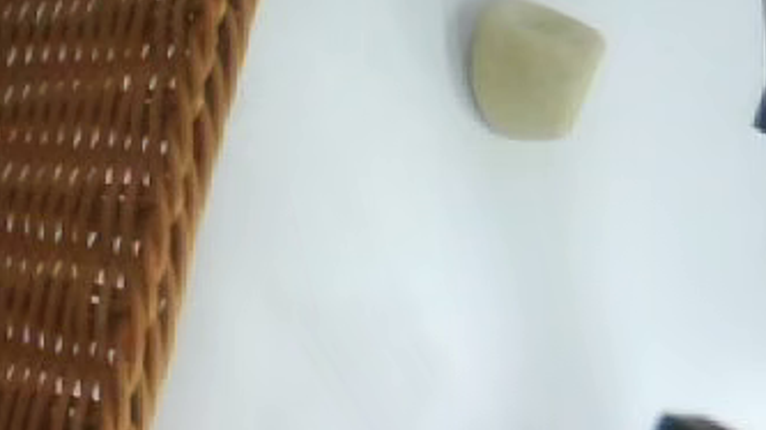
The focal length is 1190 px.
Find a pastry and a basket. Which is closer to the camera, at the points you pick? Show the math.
Pastry: pixel (534, 70), depth ≈ 47.8 cm
Basket: pixel (106, 313), depth ≈ 24.9 cm
Depths: 24.9 < 47.8
Answer: basket
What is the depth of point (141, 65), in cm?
26.5
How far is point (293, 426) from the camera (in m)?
0.41
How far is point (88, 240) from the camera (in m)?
0.26
